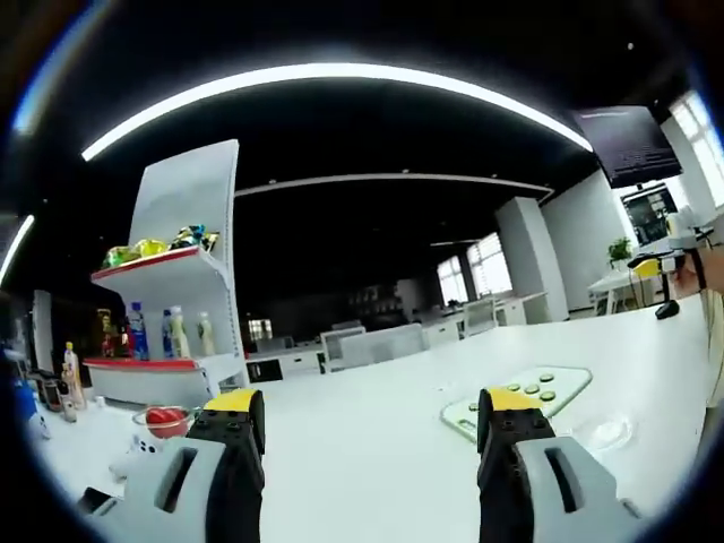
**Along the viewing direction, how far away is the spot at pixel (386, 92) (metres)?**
The spot at pixel (386, 92) is at a depth of 1.83 meters.

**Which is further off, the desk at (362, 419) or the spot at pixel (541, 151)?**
Depth comparison of the desk at (362, 419) and the spot at pixel (541, 151): the farther is the spot at pixel (541, 151).

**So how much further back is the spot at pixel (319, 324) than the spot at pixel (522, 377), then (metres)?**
The spot at pixel (319, 324) is more remote from the camera than the spot at pixel (522, 377) by 3.78 meters.

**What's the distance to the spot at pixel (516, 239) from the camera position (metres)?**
As far as I can tell, the spot at pixel (516, 239) is 3.96 meters from the camera.

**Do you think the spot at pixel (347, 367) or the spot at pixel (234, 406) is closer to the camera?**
Depth-wise, of the spot at pixel (347, 367) and the spot at pixel (234, 406), the nearer is the spot at pixel (234, 406).

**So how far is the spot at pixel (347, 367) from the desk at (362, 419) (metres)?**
As the crow flies, the spot at pixel (347, 367) to the desk at (362, 419) is 0.69 meters.

